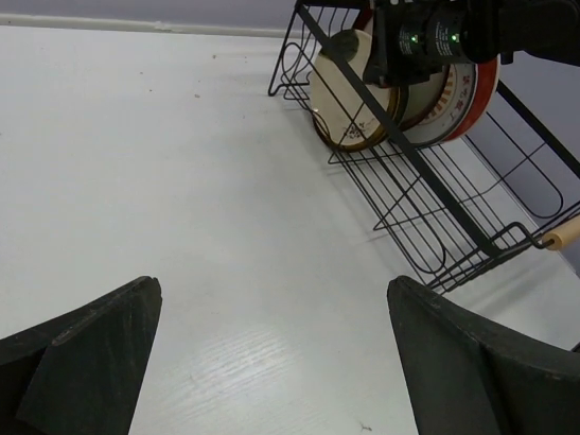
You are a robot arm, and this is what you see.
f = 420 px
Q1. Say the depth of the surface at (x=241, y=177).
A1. About 54.0 centimeters

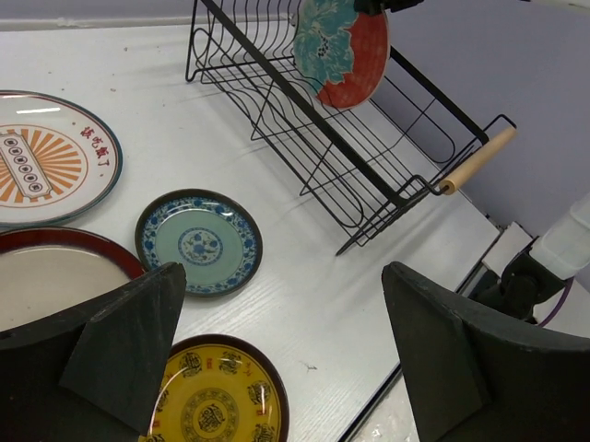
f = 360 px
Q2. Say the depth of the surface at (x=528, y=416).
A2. About 6.0 centimeters

